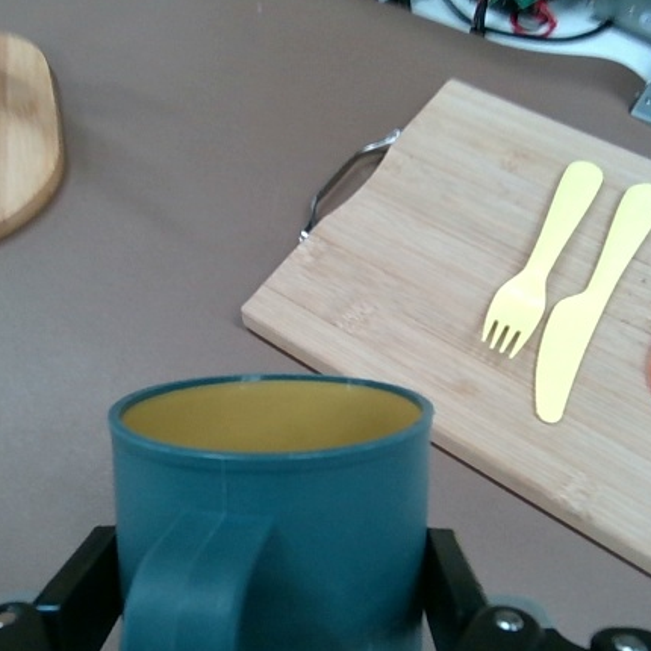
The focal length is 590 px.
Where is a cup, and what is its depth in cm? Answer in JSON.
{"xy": [276, 538], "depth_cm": 10.6}
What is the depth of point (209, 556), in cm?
9.8
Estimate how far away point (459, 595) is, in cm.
12.1
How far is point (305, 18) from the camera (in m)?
0.476
